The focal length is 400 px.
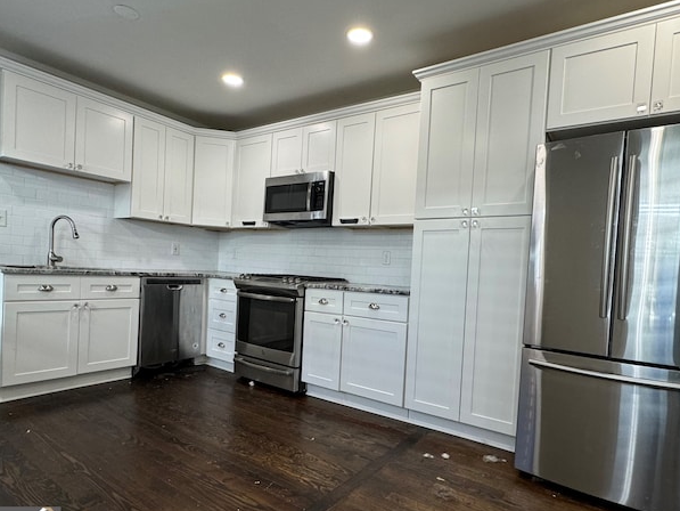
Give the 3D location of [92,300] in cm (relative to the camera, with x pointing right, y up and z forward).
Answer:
(-189, -34, 305)

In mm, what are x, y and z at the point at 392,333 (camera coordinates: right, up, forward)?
(357, -531, 2696)

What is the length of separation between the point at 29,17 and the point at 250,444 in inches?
117

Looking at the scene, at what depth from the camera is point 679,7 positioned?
1.83 meters

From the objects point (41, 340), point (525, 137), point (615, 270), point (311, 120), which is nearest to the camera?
point (615, 270)

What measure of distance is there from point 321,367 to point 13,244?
2568 millimetres

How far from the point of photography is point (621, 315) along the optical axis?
178cm

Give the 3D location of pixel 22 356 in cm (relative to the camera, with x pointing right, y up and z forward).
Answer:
(-214, -68, 269)

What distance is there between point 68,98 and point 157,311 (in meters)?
1.81

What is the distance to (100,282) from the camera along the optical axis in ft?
10.1

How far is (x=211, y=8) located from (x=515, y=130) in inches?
75.2

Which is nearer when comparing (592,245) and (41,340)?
(592,245)

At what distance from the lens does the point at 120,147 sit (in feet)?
11.3

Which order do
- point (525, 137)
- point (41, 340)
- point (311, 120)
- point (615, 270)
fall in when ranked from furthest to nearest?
point (311, 120)
point (41, 340)
point (525, 137)
point (615, 270)

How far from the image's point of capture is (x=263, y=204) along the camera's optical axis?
385cm

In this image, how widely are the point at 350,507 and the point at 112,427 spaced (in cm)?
155

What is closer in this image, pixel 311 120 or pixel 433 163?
pixel 433 163

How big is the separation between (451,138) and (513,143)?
0.38 m

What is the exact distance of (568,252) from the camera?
6.34 ft

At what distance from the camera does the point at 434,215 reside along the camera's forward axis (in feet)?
8.39

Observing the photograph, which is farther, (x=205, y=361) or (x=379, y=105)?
(x=205, y=361)

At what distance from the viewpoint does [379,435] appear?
2.45 meters

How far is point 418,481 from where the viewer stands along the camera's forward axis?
192 cm
